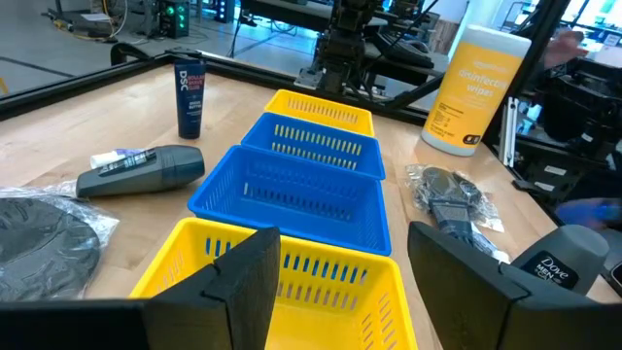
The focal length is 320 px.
camera distance: the spot at 106,237 less than the spot at 453,103? (Y/N)

Y.

Tell me how much more distant the spot at 519,119 is than the spot at 265,276. No need to be exact.

Just about 22 inches.

closest to cam between the spot at 462,275 and the spot at 536,45?

The spot at 462,275 is in front.

Looking at this photo, what's the depth of the spot at 466,259? No need to be exact.

3 inches or so.

Report the point-to-point distance between the spot at 106,237 and the spot at 536,45. No need to be exact.

Somewhere around 29 inches.

How far is the spot at 265,276 from the spot at 453,103? No need to be exact.

Looks like 22 inches.

